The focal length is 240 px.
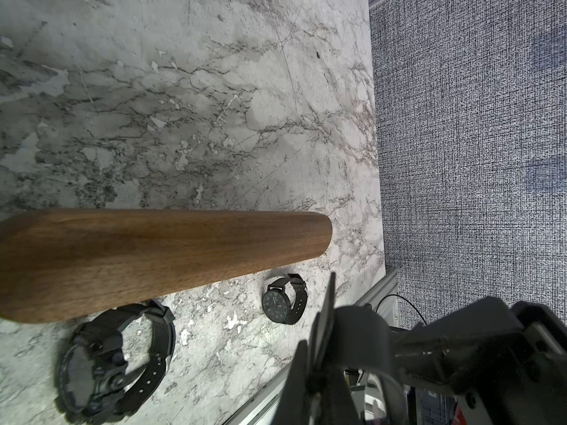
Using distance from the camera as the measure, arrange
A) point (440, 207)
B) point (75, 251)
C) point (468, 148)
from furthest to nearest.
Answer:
point (440, 207) > point (468, 148) > point (75, 251)

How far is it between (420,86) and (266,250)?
2.040 feet

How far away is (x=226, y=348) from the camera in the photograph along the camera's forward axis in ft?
0.883

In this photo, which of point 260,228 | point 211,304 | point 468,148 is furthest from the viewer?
point 468,148

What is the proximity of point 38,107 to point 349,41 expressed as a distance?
1.694ft

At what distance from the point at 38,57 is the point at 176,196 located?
11.7cm

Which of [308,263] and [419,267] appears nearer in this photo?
[308,263]

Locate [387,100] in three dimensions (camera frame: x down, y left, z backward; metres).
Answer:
(-0.292, -0.293, -0.637)

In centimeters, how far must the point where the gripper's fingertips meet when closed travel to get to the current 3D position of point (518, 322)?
9.9

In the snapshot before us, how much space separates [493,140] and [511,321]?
0.581 metres

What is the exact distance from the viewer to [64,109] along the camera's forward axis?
0.607 ft

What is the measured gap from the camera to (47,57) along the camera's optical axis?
18.0cm

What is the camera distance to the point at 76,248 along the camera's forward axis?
0.120 m

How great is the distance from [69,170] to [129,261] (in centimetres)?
9.8

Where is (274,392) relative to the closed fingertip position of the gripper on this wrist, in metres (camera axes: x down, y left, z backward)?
(0.173, 0.022, -0.222)

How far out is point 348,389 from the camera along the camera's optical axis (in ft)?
0.217

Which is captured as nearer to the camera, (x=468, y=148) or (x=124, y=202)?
(x=124, y=202)

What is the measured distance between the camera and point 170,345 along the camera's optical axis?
209 millimetres

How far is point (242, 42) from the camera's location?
29.5 cm

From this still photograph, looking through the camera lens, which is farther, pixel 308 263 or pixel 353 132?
pixel 353 132

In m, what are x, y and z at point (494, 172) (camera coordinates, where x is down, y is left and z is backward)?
(-0.088, -0.490, -0.500)

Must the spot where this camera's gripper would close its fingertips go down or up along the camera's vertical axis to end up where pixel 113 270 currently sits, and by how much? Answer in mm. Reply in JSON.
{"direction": "up", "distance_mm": 24}

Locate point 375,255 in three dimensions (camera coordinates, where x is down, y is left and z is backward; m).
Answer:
(0.102, -0.236, -0.578)

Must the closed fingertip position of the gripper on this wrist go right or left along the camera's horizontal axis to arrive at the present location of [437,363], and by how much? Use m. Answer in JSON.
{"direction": "right", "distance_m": 0.071}

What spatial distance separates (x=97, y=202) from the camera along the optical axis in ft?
0.641

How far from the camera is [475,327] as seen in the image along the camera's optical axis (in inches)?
4.15

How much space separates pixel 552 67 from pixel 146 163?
72.3cm
